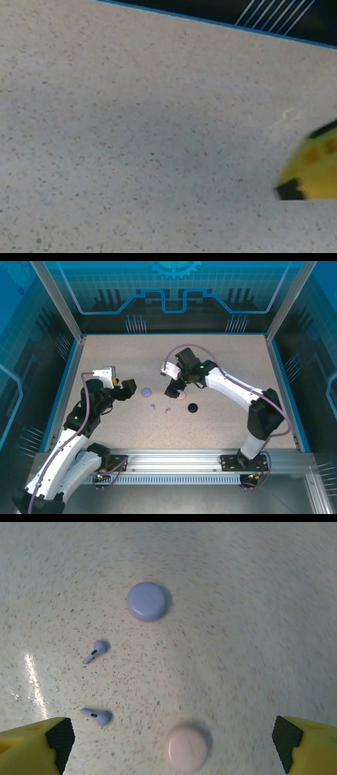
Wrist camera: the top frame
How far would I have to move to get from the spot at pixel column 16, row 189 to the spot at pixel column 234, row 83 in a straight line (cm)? Just about 37 centimeters.
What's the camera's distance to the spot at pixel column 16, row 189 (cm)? Roughly 40 centimeters from the viewpoint.
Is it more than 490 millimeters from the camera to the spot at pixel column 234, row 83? Yes.
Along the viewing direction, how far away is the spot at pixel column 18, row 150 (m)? Somewhere near 0.43 meters.
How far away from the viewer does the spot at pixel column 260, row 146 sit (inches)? Depth: 24 inches.
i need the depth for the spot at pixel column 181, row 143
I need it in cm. Its depth is about 55 centimeters.
